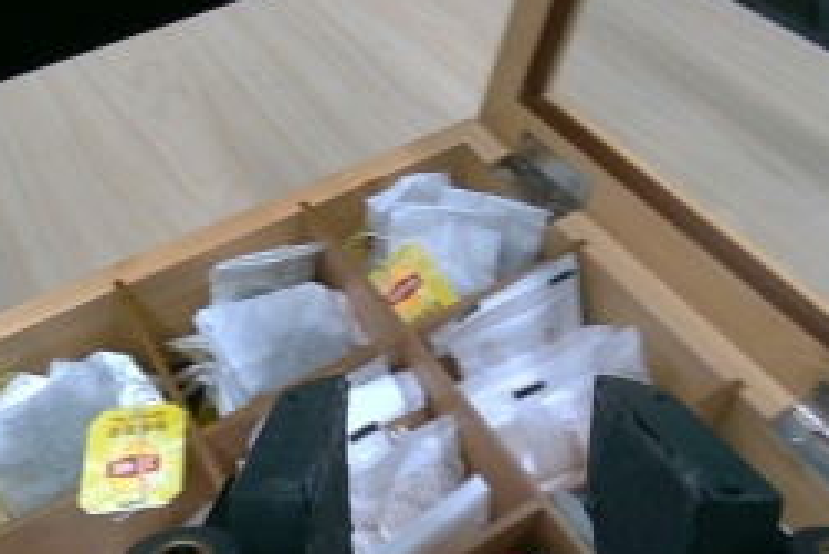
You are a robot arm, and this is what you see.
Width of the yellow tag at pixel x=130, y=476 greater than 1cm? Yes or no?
Yes
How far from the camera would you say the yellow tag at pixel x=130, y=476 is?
195mm
